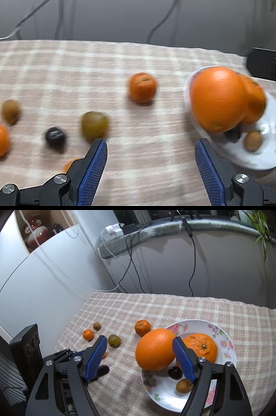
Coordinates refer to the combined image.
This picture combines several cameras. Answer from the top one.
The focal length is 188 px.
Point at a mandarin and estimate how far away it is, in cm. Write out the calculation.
Pixel: (142, 87)
Edges: (142, 72), (142, 105)
Apparent size = 105 - 72 = 33 px
Physical size: about 4.1 cm
Distance from the camera = focal length * physical size / apparent size = 188 * 4.1 / 33 = 23.4 cm
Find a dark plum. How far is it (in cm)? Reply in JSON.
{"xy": [55, 137], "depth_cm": 16.1}
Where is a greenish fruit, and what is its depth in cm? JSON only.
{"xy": [94, 125], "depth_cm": 17.5}
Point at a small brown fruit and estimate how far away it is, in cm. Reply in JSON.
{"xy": [10, 111], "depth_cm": 16.4}
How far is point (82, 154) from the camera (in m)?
0.175
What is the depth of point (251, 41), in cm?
57.9
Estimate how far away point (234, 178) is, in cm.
7.2
